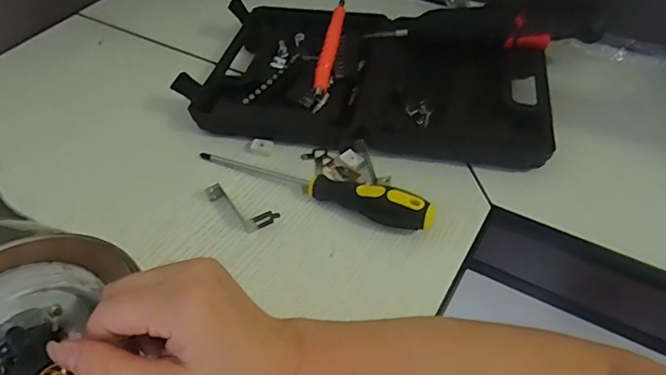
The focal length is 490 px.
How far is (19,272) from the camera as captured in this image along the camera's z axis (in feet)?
0.795

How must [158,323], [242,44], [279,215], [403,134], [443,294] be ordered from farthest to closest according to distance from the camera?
[242,44]
[403,134]
[279,215]
[443,294]
[158,323]

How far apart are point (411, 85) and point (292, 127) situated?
0.127 metres

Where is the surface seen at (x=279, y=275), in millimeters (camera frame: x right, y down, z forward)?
(-41, 68, 379)

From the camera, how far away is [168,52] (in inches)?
23.55

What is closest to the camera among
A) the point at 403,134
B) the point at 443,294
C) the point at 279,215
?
the point at 443,294

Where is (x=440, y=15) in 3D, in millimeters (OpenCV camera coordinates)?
(119, -189, 536)

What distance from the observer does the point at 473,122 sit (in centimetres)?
45.8

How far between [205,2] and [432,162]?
1.406 ft

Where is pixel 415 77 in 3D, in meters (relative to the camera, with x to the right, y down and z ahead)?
(0.084, -0.111, 0.494)

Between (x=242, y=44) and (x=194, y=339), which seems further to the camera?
(x=242, y=44)

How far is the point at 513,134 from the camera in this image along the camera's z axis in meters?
0.438

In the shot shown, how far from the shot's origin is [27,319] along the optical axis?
25.5cm

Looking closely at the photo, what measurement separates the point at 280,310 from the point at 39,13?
610 millimetres

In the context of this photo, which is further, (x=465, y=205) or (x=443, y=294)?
(x=465, y=205)

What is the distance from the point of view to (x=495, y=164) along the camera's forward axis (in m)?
0.438

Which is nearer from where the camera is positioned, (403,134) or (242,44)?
(403,134)

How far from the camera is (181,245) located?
39.6cm

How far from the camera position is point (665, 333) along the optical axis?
44.4 centimetres

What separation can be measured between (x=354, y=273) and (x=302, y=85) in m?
0.210

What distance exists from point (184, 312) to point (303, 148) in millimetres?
266

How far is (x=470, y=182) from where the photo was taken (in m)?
0.433

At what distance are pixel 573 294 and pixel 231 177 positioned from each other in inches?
13.76
